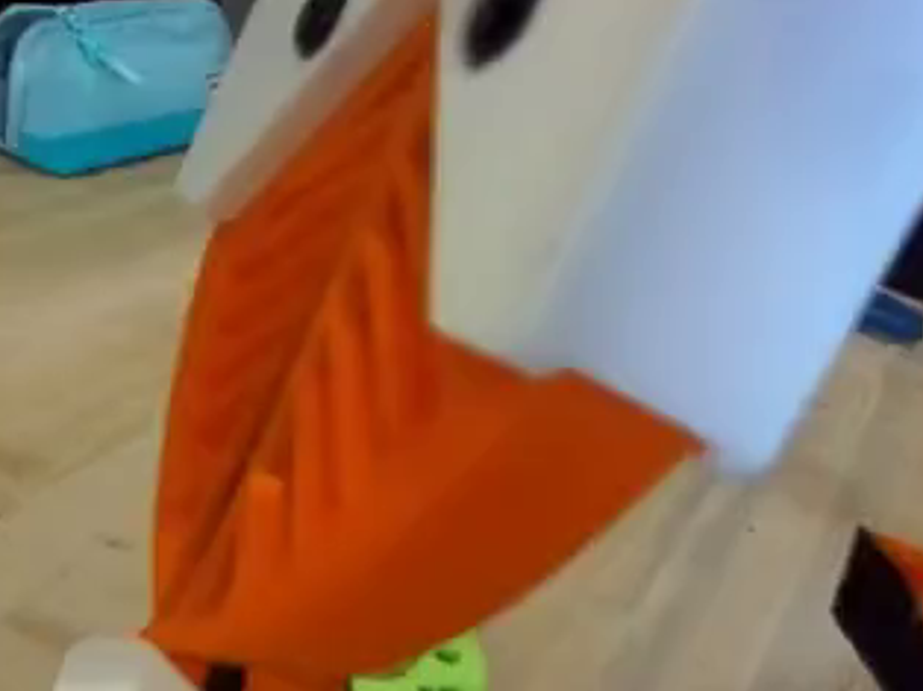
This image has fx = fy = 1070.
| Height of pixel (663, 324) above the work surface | 9.7 inches. |
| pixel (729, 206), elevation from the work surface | 10.1 inches. |
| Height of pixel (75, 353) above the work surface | 0.0 inches. |
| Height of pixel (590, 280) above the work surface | 9.8 inches. |
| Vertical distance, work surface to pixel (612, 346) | 9.6 inches. |
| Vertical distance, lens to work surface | 10.9 inches. |
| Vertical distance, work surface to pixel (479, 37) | 10.2 inches. |
